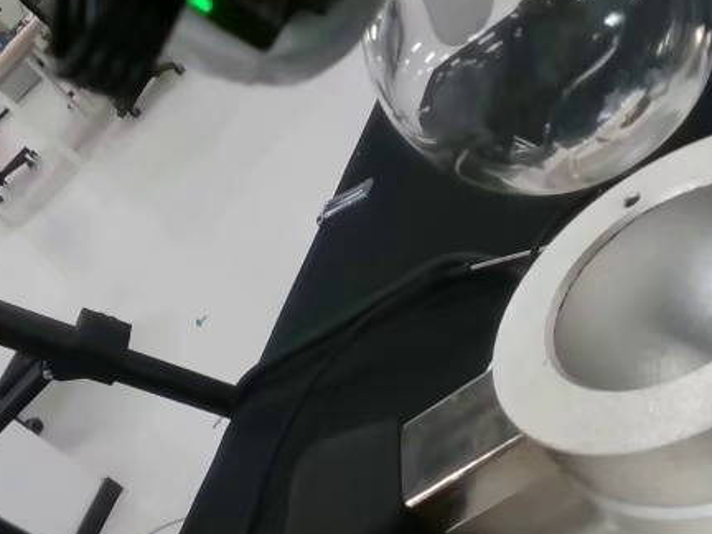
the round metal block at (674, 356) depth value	7.2 in.
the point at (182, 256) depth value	122.9 in.
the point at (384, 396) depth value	17.8 in.
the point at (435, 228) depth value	21.1 in.
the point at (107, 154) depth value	193.7 in.
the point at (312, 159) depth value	115.8 in.
